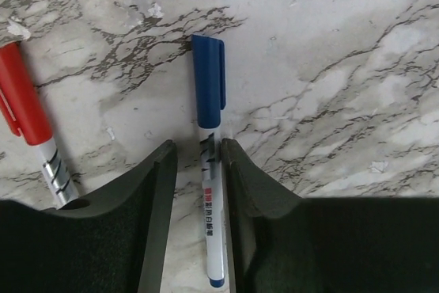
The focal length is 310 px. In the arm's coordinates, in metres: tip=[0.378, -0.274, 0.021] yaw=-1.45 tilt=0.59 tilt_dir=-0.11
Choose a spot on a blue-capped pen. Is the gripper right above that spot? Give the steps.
Blue-capped pen: pixel (212, 230)
Going straight down, the gripper lands at: (198, 145)
Gap right in the picture ≈ 0.006 m
Gap up in the picture ≈ -0.049 m
Picture right, in the arm's axes = (cos(yaw), sin(yaw)) = (cos(-1.45), sin(-1.45)) = (0.121, -0.993)
Picture up, in the arm's axes = (-sin(yaw), cos(yaw)) = (0.993, 0.121)
Move = gap right × picture right + gap up × picture up = 0.006 × (0.121, -0.993) + (-0.049) × (0.993, 0.121) = (-0.048, -0.012) m
Target = tip + move = (0.378, -0.274) + (-0.048, -0.012) = (0.330, -0.286) m
Distance to move = √((-0.048)² + (-0.012)²) = 0.049 m
Lined up (within 0.02 m)? 0.049 ≥ 0.02, so no
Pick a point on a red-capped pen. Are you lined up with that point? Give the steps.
Red-capped pen: pixel (24, 115)
Going straight down, the gripper lands at: (198, 145)
Gap right in the picture ≈ -0.072 m
Gap up in the picture ≈ 0.022 m
Picture right, in the arm's axes = (cos(yaw), sin(yaw)) = (cos(-1.45), sin(-1.45)) = (0.121, -0.993)
Picture up, in the arm's axes = (-sin(yaw), cos(yaw)) = (0.993, 0.121)
Move = gap right × picture right + gap up × picture up = -0.072 × (0.121, -0.993) + 0.022 × (0.993, 0.121) = (0.013, 0.074) m
Target = tip + move = (0.378, -0.274) + (0.013, 0.074) = (0.391, -0.200) m
Distance to move = √(0.013² + 0.074²) = 0.075 m
Lined up (within 0.02 m)? 0.075 ≥ 0.02, so no
